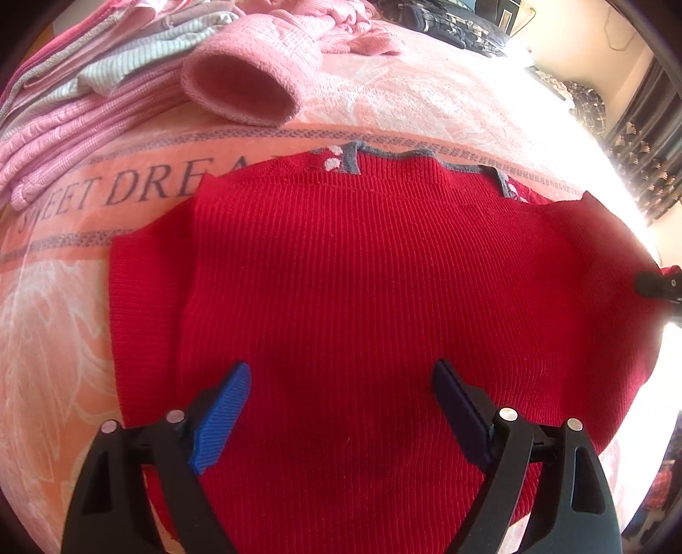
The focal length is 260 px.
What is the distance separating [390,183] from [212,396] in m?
0.177

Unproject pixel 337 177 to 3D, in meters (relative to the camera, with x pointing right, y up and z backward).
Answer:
(-0.002, 0.079, -0.173)

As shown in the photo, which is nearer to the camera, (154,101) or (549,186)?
(154,101)

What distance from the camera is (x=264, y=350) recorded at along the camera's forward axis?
12.3 centimetres

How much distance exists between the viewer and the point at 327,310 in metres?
0.131

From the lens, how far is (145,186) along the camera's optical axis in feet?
0.531

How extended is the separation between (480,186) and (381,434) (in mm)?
218

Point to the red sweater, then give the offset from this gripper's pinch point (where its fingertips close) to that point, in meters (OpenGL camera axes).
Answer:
(362, 290), offset (0.012, 0.035, -0.005)

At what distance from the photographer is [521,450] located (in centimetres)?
5.0

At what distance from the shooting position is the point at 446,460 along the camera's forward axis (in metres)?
0.106

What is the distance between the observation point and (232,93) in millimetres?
178

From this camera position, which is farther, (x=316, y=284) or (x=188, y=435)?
(x=316, y=284)

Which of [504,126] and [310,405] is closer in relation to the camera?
[310,405]

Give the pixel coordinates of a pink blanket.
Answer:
(56, 323)

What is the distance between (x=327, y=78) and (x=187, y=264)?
0.294 m

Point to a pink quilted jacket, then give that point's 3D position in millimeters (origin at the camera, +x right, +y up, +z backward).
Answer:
[255, 72], at (-80, 205, -173)

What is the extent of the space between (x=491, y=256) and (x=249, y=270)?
0.150 metres

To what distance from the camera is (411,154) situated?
7.59 inches

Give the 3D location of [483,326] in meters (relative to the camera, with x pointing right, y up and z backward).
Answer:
(0.079, -0.020, -0.129)

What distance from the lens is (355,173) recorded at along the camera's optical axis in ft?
0.586
